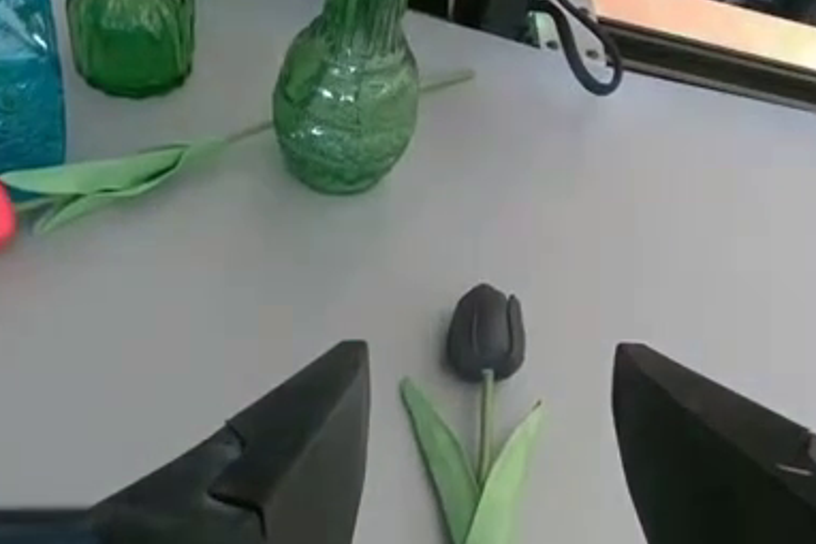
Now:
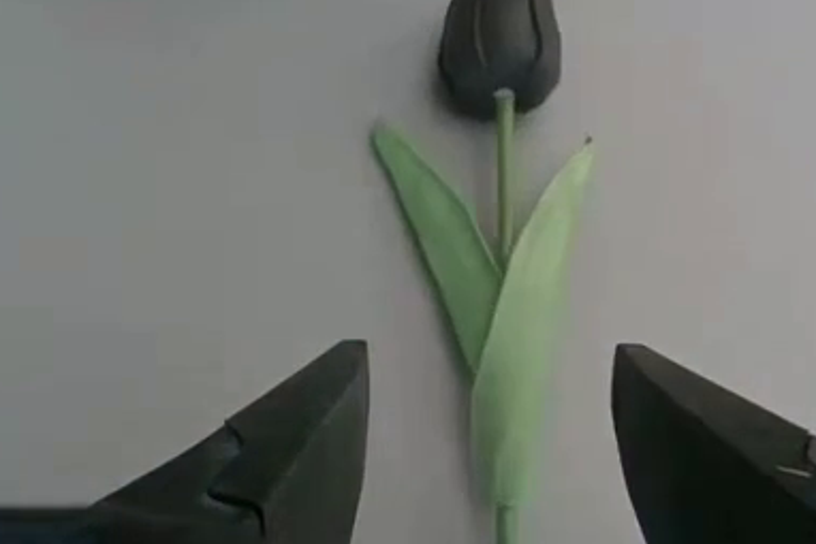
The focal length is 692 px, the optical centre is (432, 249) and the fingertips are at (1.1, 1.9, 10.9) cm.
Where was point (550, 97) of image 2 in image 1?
[516, 372]
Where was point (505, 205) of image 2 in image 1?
[484, 444]
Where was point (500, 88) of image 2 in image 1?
[486, 368]
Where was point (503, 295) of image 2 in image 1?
[480, 505]
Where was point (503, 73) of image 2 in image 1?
[488, 358]
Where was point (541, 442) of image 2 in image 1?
out of view
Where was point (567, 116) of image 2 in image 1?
[526, 385]
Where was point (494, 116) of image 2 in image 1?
[480, 384]
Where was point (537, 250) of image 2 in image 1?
[503, 476]
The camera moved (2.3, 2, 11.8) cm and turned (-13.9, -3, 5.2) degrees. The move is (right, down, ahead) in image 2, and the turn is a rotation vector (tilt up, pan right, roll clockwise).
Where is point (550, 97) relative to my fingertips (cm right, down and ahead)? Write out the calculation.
Same point in image 1: (516, 372)
Lens distortion: small
Without the rotation = (516, 372) rotated by (13.9, 3, -5.2) degrees = (555, 194)
Disparity in y = 194 - 97 = 97 px
Pixels from centre = 194 - 249 = -55 px
Depth = (focal length * move down - pixels from centre * move ahead) / disparity = (692 * 2 - (-55) * 11.8) / 97 = (1384 - (-649)) / 97 = 2033 / 97 = 21.0 cm
Right of the camera = (x - centre x) * depth / focal length = (550 - 432) * 21.0 / 692 = 3.6 cm
Down from the camera = (y - centre y) * depth / focal length = (97 - 249) * 21.0 / 692 = -4.6 cm
From the fingertips = (right, down, depth) - fingertips = (3.6, -4.6, 21.0) - (1.1, 1.9, 10.9) = (2.5, -6.5, 10.1) cm
Between the fingers? no
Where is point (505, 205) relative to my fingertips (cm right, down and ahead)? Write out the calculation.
Same point in image 1: (484, 444)
Lens distortion: small
Without the rotation = (484, 444) rotated by (13.9, 3, -5.2) degrees = (528, 265)
Disparity in y = 265 - 205 = 60 px
Pixels from centre = 265 - 249 = 16 px
Depth = (focal length * move down - pixels from centre * move ahead) / disparity = (692 * 2 - 16 * 11.8) / 60 = (1384 - 188.8) / 60 = 1195.2 / 60 = 19.9 cm
Right of the camera = (x - centre x) * depth / focal length = (505 - 432) * 19.9 / 692 = 2.1 cm
Down from the camera = (y - centre y) * depth / focal length = (205 - 249) * 19.9 / 692 = -1.3 cm
From the fingertips = (right, down, depth) - fingertips = (2.1, -1.3, 19.9) - (1.1, 1.9, 10.9) = (1.0, -3.2, 9.0) cm
Between the fingers? no
